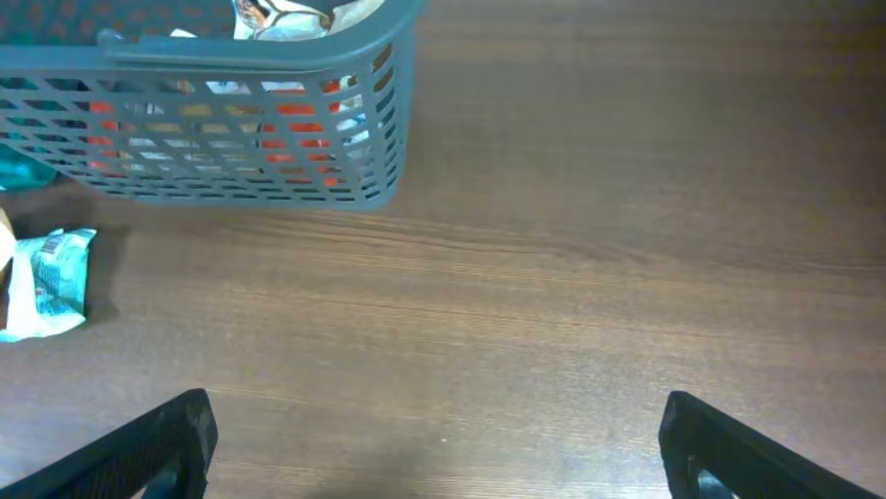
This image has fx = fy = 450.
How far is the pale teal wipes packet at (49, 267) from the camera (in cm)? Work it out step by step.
Actual size: about 11.2 cm
Edge pixels: (40, 336), (54, 230)
Size in the image = sqrt((54 - 40)^2 + (336 - 230)^2) = 107 px
Depth = focal length * actual size / size in the image = 450 * 11.2 / 107 = 47.1 cm
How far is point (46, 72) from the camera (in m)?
0.257
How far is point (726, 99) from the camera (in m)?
0.556
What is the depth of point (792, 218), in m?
0.495
